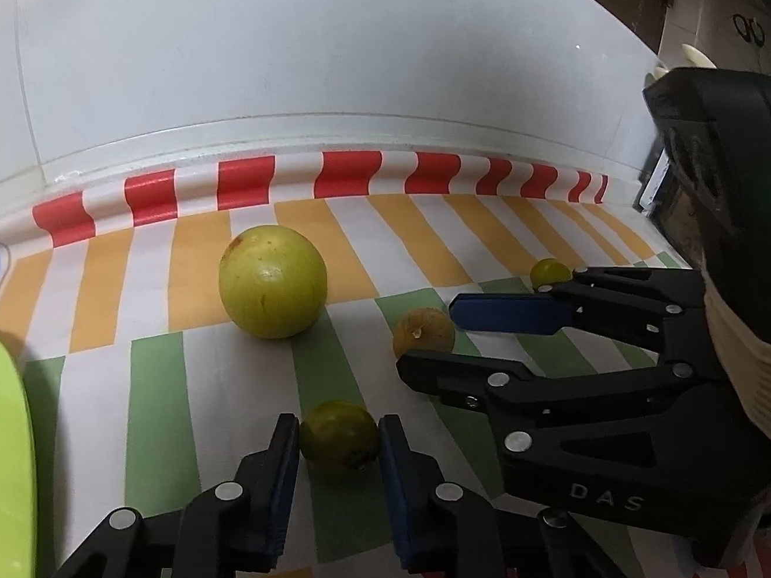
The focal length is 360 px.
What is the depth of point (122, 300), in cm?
17.3
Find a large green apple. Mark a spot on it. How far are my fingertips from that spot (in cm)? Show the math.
Where the fingertips would meet: pixel (337, 427), depth ~ 13.1 cm
Large green apple: pixel (272, 272), depth ~ 14.0 cm
Ahead = object depth - fingertip depth = 14.0 - 13.1 = 0.9 cm
Right of the fingertips ~ -2.6 cm
Down from the fingertips ~ -5.9 cm
Total distance = sqrt(ahead**2 + right**2 + down**2) = sqrt(0.9**2 + (-2.6)**2 + (-5.9)**2) = 6.5 cm
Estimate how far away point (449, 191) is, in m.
0.28
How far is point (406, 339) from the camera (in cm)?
14.9
